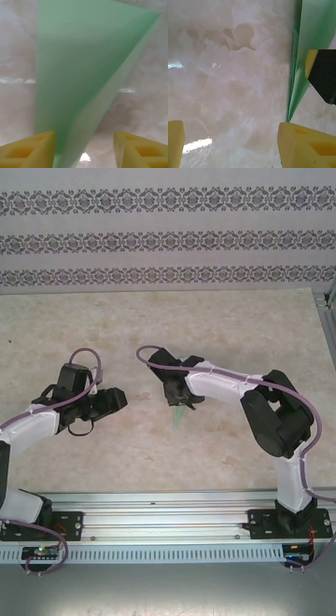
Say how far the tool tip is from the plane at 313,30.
Approx. 9.1 in
